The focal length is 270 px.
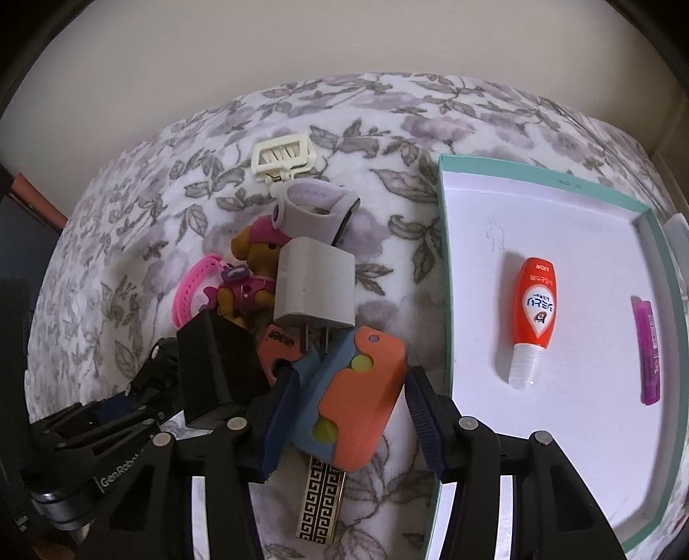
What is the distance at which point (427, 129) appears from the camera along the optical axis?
0.20 metres

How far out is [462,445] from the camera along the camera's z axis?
0.07 metres

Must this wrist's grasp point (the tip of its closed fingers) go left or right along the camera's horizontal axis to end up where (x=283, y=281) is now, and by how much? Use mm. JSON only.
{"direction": "left", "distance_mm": 34}

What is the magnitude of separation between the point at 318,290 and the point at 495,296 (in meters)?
0.10

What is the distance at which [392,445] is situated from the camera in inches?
5.09

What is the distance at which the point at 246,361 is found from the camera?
0.12 metres

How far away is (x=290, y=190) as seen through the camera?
0.15m

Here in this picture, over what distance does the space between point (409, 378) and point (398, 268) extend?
2.97 inches

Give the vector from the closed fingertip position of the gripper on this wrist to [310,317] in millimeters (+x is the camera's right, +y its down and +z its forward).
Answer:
(-20, -30, -2)

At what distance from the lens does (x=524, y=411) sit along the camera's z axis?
11.8 cm

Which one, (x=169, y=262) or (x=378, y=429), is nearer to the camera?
(x=378, y=429)

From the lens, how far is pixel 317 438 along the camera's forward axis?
0.10 meters

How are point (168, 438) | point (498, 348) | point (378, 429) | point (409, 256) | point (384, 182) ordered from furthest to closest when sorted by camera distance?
point (384, 182) → point (409, 256) → point (498, 348) → point (378, 429) → point (168, 438)

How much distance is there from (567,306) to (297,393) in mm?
170

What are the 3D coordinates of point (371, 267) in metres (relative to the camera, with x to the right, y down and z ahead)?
(0.014, -0.023, 0.165)

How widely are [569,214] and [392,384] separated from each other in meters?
0.19

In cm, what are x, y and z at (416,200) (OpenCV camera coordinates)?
(4.8, -7.4, 17.7)

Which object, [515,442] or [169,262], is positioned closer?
[515,442]

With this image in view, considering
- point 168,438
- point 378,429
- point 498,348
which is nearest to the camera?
point 168,438

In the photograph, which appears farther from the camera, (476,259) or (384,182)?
(384,182)

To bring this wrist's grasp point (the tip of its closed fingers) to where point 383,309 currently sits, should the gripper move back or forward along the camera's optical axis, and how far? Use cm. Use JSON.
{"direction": "forward", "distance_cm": 2.6}

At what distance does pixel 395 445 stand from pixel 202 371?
10.6 centimetres

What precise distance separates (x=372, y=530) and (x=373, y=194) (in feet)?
0.74

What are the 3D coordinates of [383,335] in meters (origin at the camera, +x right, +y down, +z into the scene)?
(0.017, 0.015, 0.128)

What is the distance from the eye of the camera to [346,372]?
0.390 ft

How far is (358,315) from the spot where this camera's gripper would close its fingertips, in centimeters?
4.1

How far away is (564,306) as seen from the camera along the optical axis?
131 millimetres
